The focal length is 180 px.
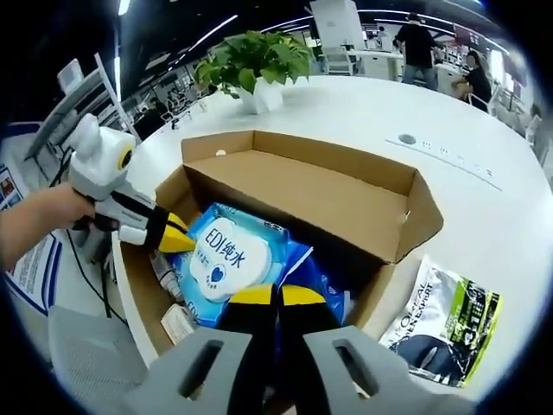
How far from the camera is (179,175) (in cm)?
25.2

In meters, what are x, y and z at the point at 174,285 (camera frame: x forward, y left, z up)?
(0.188, 0.129, -0.103)

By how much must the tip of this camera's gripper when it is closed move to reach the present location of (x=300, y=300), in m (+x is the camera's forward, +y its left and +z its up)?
(-0.041, -0.001, 0.004)

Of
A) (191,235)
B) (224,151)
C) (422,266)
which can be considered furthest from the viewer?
(224,151)

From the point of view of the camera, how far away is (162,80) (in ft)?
13.500

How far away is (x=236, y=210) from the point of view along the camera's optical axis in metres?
0.187

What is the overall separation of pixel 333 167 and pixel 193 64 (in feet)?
22.816

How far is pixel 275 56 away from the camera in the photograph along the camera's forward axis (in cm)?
39.4

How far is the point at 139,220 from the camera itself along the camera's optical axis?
0.157 metres

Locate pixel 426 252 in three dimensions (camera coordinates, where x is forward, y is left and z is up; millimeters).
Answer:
(154, -174, -55)

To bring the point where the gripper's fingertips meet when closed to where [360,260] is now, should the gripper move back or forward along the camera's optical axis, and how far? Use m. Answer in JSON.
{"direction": "back", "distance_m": 0.021}

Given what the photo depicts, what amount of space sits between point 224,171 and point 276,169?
69 mm

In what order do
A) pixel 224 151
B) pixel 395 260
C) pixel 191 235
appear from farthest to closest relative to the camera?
pixel 224 151
pixel 191 235
pixel 395 260

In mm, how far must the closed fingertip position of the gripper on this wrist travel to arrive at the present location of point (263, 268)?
23

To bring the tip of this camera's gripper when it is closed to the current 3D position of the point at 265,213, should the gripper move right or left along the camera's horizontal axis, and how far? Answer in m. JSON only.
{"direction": "left", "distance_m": 0.021}

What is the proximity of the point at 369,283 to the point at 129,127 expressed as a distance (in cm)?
228.6

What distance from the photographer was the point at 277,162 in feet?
0.888

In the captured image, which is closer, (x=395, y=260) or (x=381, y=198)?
(x=395, y=260)

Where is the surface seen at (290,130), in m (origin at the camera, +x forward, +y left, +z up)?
(0.416, -0.033, 0.178)

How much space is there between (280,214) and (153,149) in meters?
0.982

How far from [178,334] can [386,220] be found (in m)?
0.203

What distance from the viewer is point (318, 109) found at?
47.1cm

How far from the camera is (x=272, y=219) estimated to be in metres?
0.156

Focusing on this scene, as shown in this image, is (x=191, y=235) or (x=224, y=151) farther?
(x=224, y=151)

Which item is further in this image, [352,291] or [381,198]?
[381,198]

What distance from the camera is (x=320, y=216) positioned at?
13.2 centimetres

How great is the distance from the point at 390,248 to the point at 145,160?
3.155ft
